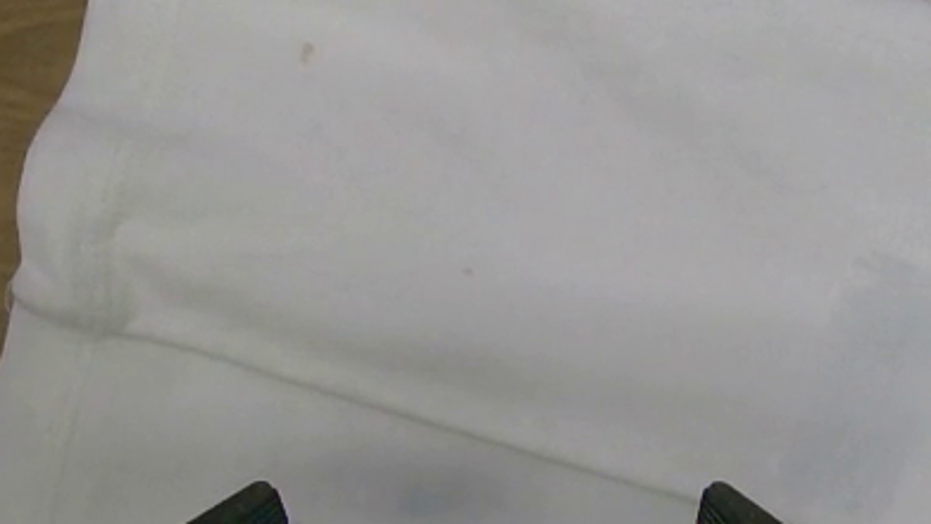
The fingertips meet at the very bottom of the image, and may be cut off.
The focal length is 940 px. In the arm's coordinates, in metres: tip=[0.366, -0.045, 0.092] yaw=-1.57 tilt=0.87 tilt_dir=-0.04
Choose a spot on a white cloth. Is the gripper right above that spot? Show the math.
White cloth: at (489, 210)
Going straight down, the gripper lands at: (487, 463)
Offset right in the picture ≈ 0.001 m
Offset up in the picture ≈ 0.059 m
Picture right, in the arm's axes = (cos(yaw), sin(yaw)) = (cos(-1.57), sin(-1.57)) = (0.001, -1.000)
Picture up, in the arm's axes = (-sin(yaw), cos(yaw)) = (1.000, 0.001)
Move = offset right × picture right + offset up × picture up = 0.001 × (0.001, -1.000) + 0.059 × (1.000, 0.001) = (0.059, -0.001) m
Target = tip + move = (0.366, -0.045) + (0.059, -0.001) = (0.425, -0.046) m
Distance to move = √(0.059² + (-0.001)²) = 0.059 m
Lined up (within 0.02 m)? 0.059 ≥ 0.02, so no
